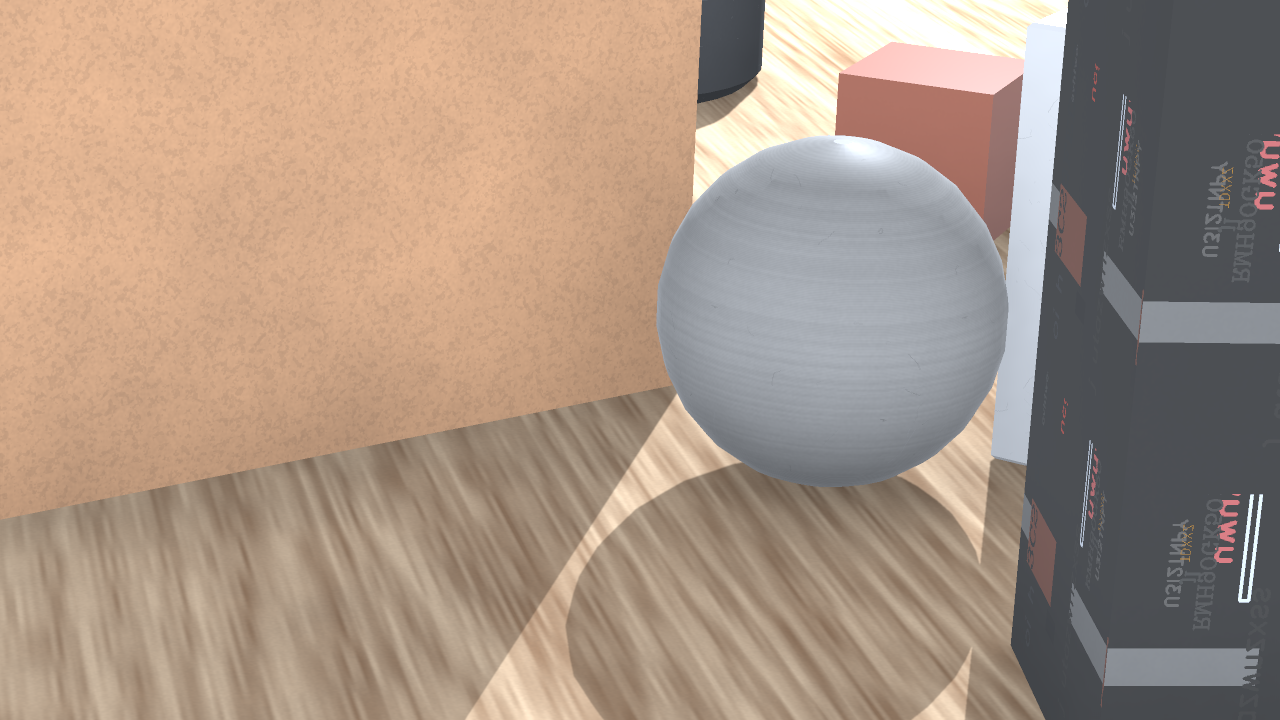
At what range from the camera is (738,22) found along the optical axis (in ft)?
2.735

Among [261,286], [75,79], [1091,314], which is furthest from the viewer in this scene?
[261,286]

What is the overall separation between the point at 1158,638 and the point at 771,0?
1.852ft

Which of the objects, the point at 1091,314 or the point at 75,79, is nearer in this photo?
the point at 1091,314

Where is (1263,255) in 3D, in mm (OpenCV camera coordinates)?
(87, -15, 409)

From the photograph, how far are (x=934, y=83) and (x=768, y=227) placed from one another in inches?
7.39

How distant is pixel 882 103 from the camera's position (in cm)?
70.8

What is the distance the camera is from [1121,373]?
1.382 ft

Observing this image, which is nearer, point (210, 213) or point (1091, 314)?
point (1091, 314)

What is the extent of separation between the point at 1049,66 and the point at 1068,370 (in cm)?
11.1

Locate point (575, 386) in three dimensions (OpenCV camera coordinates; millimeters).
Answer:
(-13, 5, 596)

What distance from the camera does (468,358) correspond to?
0.579 m

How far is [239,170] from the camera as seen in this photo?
1.759ft

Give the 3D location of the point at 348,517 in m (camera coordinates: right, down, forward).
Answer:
(-0.054, 0.029, 0.537)

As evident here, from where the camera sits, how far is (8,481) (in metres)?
0.528

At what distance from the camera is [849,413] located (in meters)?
0.527

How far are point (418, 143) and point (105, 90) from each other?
2.62 inches

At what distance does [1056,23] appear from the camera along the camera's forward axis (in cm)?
54.9

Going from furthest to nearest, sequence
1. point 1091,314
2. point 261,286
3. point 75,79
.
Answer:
point 261,286, point 75,79, point 1091,314

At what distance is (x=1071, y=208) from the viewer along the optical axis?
0.453 meters

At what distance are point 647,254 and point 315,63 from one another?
91 mm
